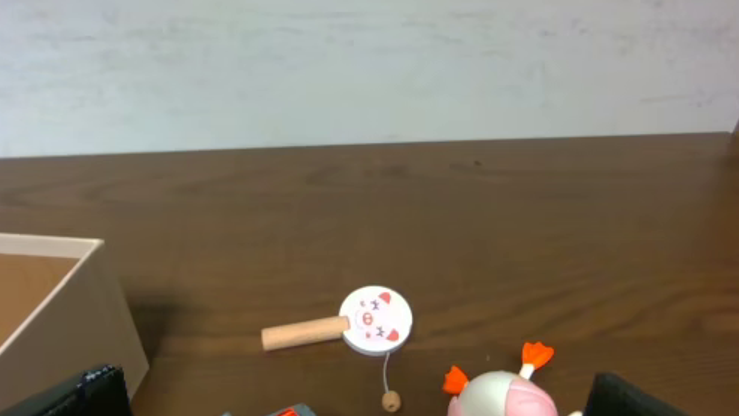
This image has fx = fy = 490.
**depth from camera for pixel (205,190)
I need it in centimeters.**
Looks like 51.7 centimeters.

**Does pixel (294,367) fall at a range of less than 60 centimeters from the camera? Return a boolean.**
True

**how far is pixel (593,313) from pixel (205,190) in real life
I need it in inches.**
Around 15.3 inches, point to point.

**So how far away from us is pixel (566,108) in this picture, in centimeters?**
It's 62.5 centimeters away.

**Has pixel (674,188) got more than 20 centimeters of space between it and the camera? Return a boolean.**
True

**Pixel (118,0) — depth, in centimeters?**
It's roughly 50.9 centimeters from the lens.

